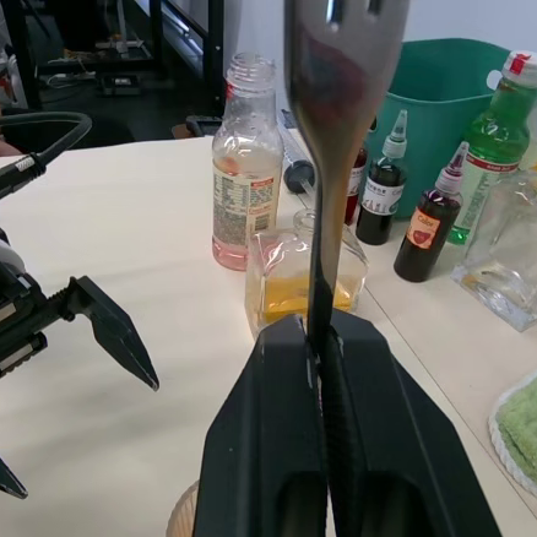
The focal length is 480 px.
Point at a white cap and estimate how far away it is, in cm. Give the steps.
Location: (526, 68)
Endpoints: (523, 84), (530, 52)
Apparent size = √((530 − 523)² + (84 − 52)²) = 33 px
True size ≈ 2.7 cm
Distance from the camera = focal length × true size / apparent size = 480 × 2.7 / 33 = 39.3 cm
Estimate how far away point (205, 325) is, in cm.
42.7
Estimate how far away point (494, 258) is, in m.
0.47
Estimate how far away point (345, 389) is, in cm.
6.8
